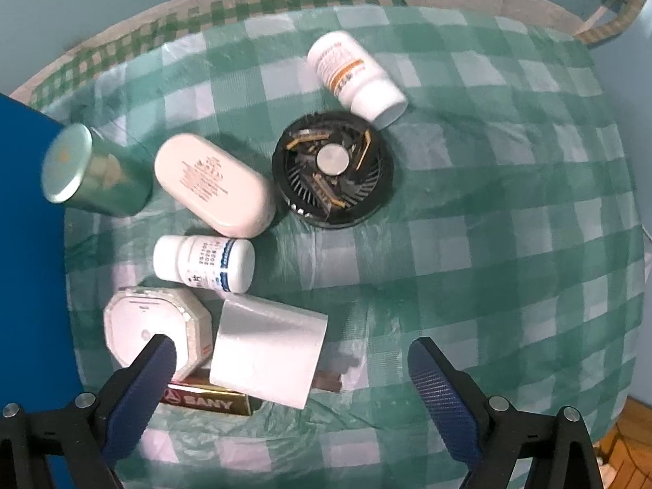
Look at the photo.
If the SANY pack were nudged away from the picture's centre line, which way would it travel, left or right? left
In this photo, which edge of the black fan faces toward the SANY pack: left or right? left
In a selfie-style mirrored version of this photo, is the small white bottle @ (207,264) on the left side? no
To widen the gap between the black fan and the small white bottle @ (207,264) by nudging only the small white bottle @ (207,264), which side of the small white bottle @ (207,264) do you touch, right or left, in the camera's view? right
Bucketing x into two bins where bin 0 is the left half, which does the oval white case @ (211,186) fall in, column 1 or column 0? column 0
